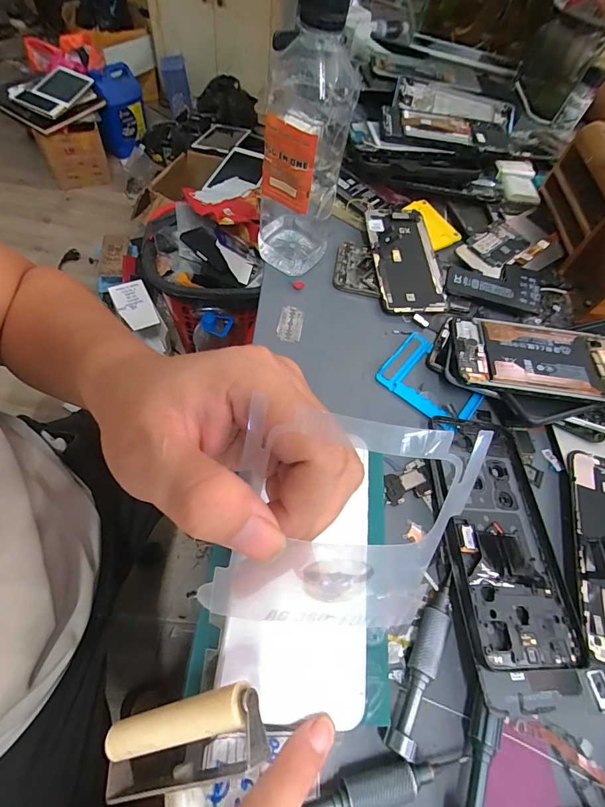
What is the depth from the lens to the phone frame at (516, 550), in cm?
25.8
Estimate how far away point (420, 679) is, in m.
0.21
